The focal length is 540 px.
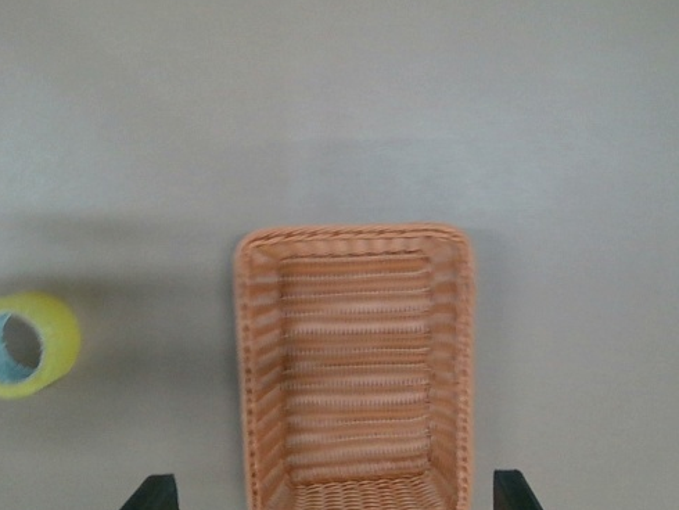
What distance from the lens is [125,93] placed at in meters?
0.609

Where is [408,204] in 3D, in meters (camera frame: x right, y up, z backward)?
(0.078, 0.056, -0.604)

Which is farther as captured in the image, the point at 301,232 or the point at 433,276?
the point at 433,276

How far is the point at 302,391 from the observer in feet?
2.050

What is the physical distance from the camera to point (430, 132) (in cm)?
59.8

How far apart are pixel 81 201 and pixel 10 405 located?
0.255 m

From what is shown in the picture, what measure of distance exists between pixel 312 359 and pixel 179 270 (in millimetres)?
182

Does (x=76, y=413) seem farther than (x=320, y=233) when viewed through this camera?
Yes

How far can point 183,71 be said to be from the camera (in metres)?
0.604

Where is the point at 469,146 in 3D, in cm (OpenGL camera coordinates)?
(14.5, 12.1, -59.7)

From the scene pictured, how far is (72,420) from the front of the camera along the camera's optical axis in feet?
2.088

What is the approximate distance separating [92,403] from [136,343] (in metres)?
0.092

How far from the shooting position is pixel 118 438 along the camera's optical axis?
63.5cm

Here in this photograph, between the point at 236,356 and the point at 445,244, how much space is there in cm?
27.2

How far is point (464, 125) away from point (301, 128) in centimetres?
18.1

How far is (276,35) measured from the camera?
0.597 metres

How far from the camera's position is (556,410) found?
613 mm

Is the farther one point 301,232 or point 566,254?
point 566,254

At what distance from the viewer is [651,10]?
1.896 ft

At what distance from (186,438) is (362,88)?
17.75 inches

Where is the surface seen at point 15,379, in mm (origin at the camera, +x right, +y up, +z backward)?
(-352, -136, -595)
